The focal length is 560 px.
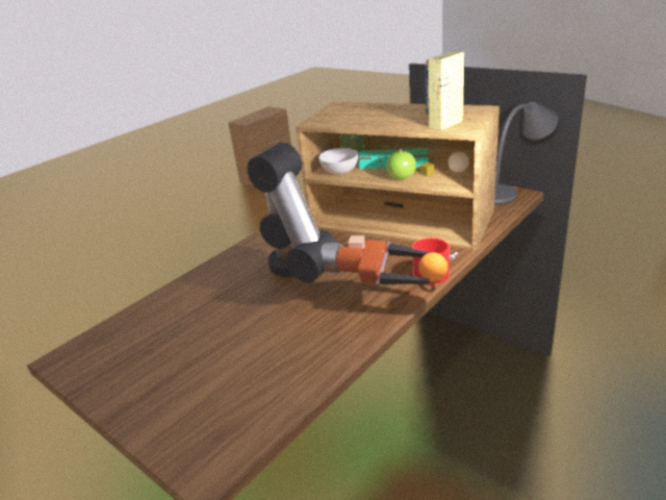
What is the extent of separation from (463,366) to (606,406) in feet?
1.792

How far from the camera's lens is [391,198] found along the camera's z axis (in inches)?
71.50

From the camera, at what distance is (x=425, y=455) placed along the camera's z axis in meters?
1.968

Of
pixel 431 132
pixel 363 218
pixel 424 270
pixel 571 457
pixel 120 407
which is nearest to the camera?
pixel 120 407

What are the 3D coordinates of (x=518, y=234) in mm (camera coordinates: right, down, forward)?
(724, -59, 2170)

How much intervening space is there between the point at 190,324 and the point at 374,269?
46.2 cm

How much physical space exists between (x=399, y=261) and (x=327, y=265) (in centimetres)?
25.0

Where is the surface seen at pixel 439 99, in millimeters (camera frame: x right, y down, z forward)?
(264, -372, 1376)

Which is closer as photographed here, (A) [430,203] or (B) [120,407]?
(B) [120,407]

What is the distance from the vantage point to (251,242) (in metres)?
1.674

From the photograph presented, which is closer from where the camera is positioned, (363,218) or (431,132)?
(431,132)

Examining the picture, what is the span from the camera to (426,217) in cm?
167.9

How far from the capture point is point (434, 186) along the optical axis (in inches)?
58.67

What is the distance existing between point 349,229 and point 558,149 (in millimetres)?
824

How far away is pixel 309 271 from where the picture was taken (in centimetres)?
133.8

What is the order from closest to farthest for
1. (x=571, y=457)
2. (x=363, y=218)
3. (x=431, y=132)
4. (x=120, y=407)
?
(x=120, y=407)
(x=431, y=132)
(x=363, y=218)
(x=571, y=457)

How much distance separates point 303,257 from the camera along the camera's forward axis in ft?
4.353

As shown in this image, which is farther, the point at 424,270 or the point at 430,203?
the point at 430,203

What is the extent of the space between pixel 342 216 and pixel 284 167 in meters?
0.427

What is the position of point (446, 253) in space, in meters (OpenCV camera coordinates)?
(0.279, 0.009, 1.362)

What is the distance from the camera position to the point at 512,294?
2316 millimetres

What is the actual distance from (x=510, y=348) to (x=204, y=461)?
1.732 m

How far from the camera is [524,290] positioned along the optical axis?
2.266 metres
